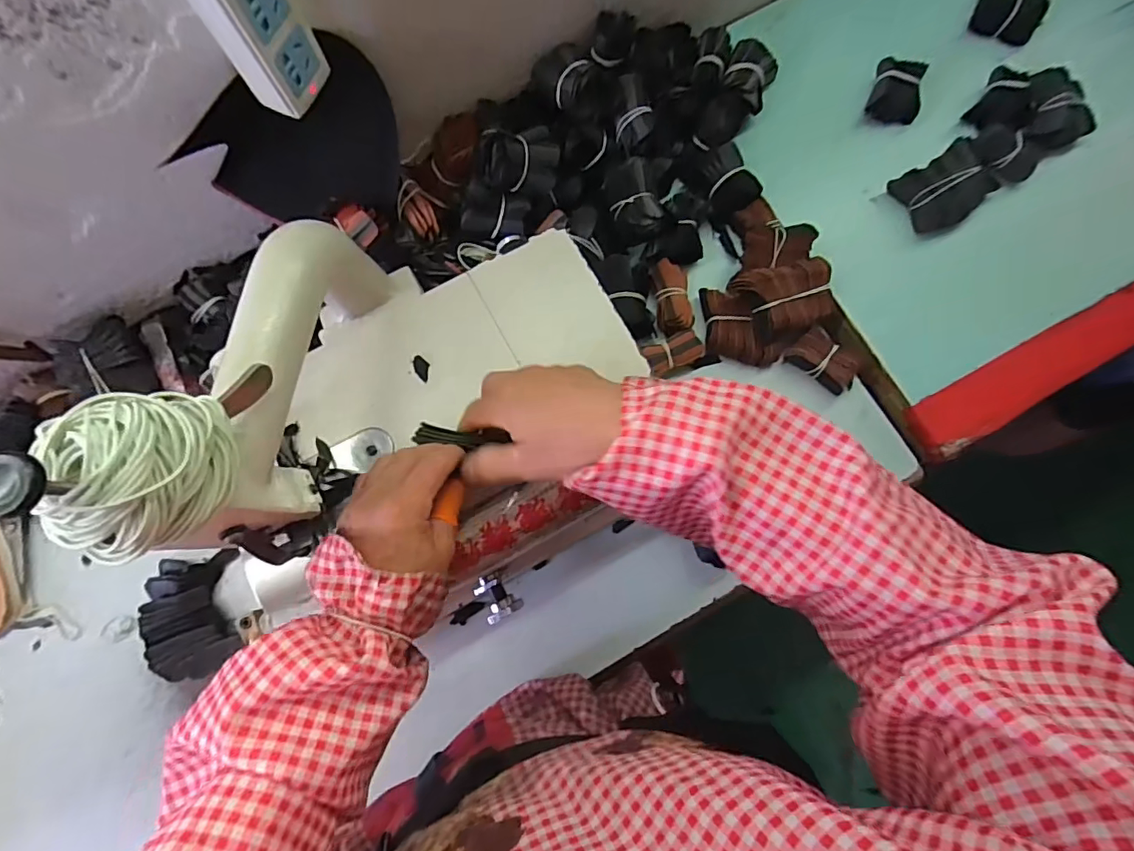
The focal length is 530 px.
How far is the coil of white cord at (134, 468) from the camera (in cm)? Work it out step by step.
Opposite edges: (29, 452), (237, 452)
Actual size: about 8.9 cm
Size in pixels = 237 - 29 = 208 px
Depth = focal length * actual size / size in pixels = 530 * 8.9 / 208 = 22.7 cm
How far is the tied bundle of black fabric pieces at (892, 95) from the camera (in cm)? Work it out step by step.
Opposite edges: (901, 60), (888, 125)
Actual size: about 7.3 cm
Size in pixels = sqrt((901 - 888)^2 + (125 - 60)^2) = 66 px
Depth = focal length * actual size / size in pixels = 530 * 7.3 / 66 = 58.6 cm
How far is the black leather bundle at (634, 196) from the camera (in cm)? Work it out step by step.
Opposite edges: (625, 160), (647, 241)
Actual size: about 8.5 cm
Size in pixels = sqrt((647 - 625)^2 + (241 - 160)^2) = 84 px
Depth = focal length * actual size / size in pixels = 530 * 8.5 / 84 = 53.6 cm
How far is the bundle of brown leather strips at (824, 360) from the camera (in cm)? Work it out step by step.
Opposite edges: (797, 339), (849, 388)
Actual size: about 7.4 cm
Size in pixels = sqrt((849 - 797)^2 + (388 - 339)^2) = 71 px
Depth = focal length * actual size / size in pixels = 530 * 7.4 / 71 = 55.2 cm
